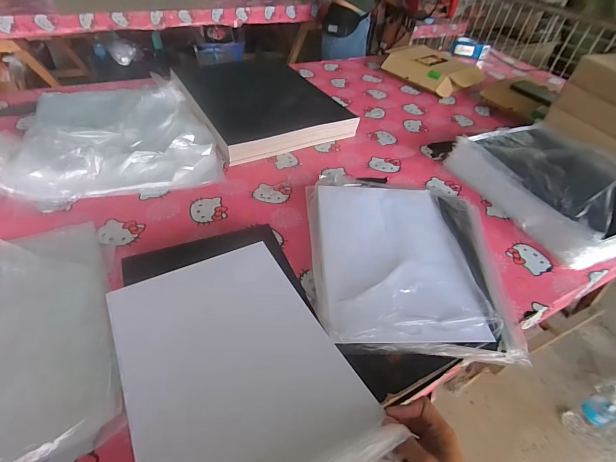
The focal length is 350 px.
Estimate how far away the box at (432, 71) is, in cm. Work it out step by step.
Edges: (390, 51), (476, 84)
True size ~ 35.5 cm
Size in the image = sqrt((476 - 390)**2 + (84 - 51)**2) = 92 px
Depth = focal length * true size / size in the image = 350 * 35.5 / 92 = 135.1 cm
